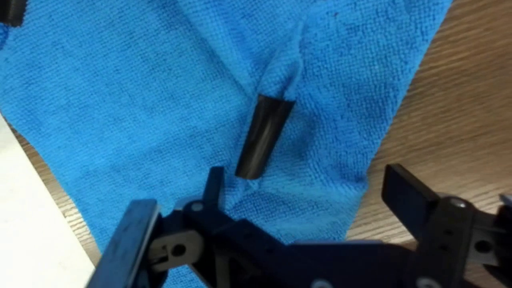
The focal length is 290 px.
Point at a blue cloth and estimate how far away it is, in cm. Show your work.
Position in the image: (139, 100)
Opposite edges: (12, 125), (389, 125)
Apparent size = 389 - 12 = 377 px
Real size: about 21.1 cm
Depth = focal length * real size / apparent size = 290 * 21.1 / 377 = 16.2 cm
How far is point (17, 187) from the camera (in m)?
0.183
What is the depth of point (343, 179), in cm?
15.7
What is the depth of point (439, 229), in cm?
9.3
